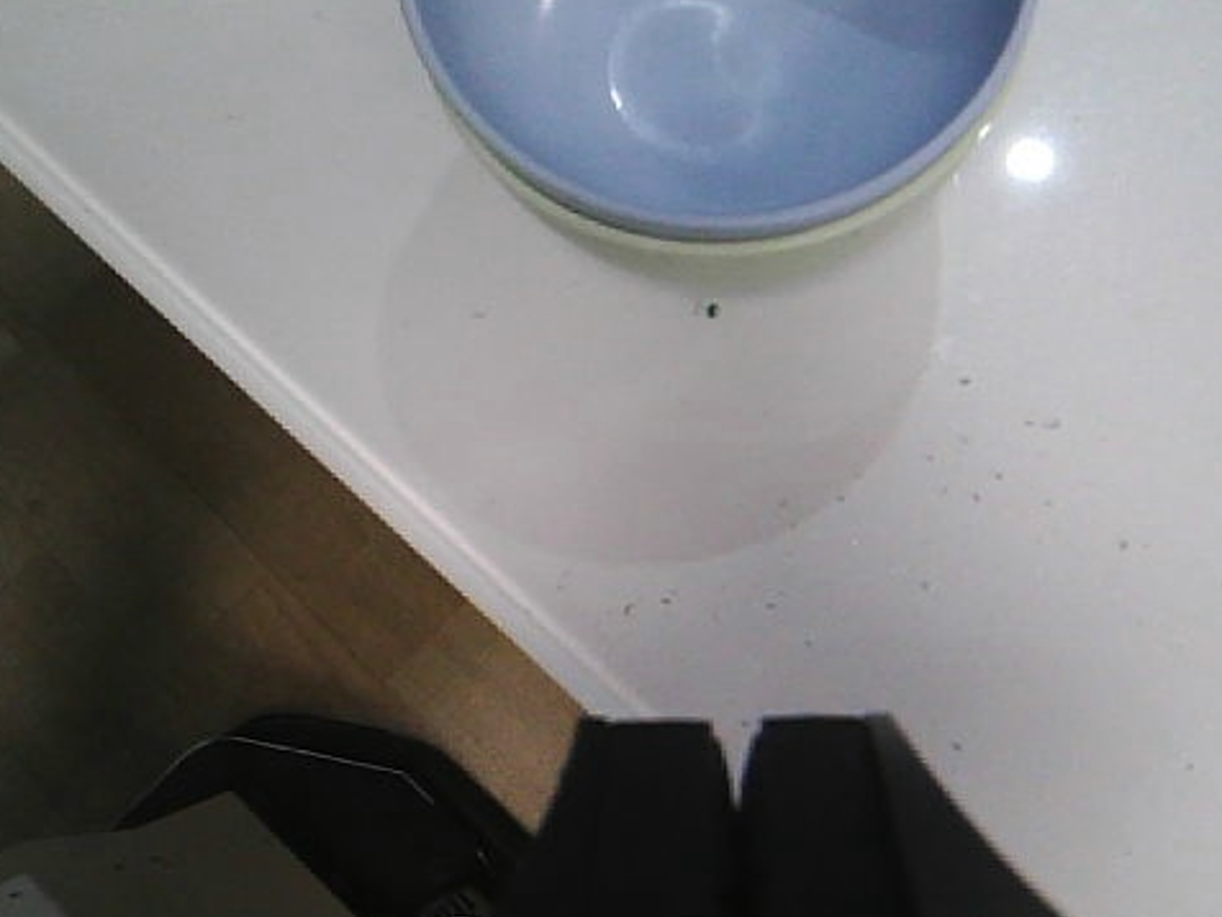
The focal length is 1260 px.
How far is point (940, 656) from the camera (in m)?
0.294
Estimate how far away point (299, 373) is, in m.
0.323
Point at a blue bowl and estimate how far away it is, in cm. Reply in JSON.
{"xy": [740, 65], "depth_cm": 33.0}
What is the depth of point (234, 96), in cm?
34.9
